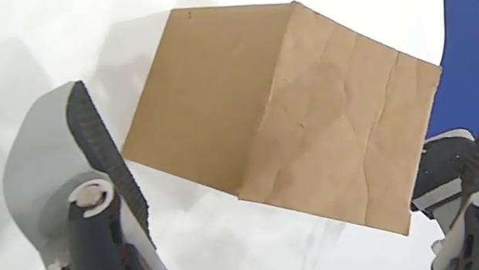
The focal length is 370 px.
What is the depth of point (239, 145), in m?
0.14
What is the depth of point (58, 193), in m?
0.08
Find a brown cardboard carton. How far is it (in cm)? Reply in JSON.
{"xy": [278, 114], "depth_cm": 14.5}
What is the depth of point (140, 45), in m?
0.18
